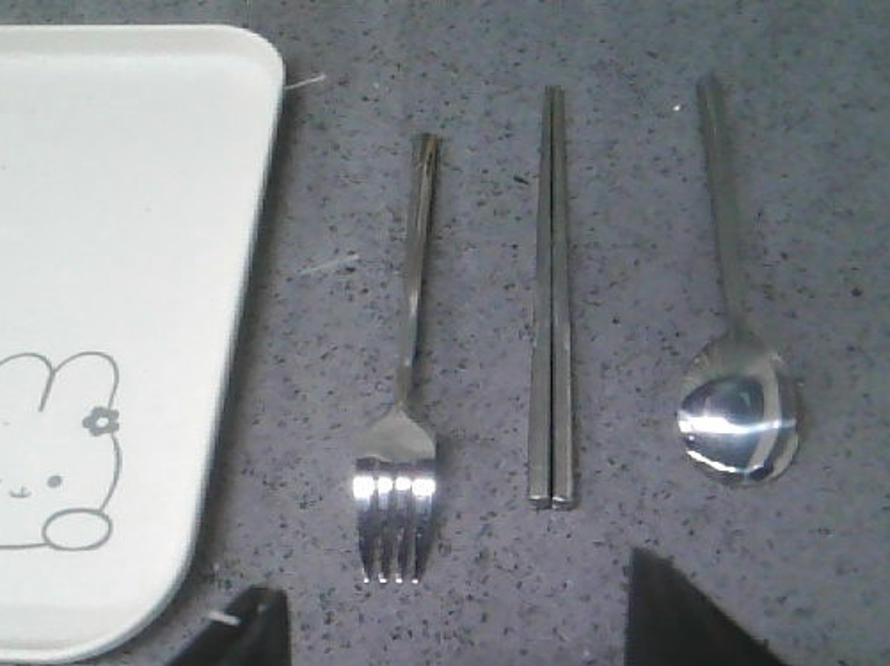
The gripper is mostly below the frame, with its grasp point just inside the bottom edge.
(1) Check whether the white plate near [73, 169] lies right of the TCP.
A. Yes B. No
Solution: B
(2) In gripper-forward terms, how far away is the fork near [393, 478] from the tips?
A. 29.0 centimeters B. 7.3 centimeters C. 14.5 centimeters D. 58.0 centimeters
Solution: C
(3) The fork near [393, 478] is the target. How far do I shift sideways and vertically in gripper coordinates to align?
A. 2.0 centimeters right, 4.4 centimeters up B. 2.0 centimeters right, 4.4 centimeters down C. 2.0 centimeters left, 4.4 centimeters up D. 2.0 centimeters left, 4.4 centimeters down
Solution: D
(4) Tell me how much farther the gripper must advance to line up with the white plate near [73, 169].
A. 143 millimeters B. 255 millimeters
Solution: B
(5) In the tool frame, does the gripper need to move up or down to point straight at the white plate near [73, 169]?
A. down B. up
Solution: B
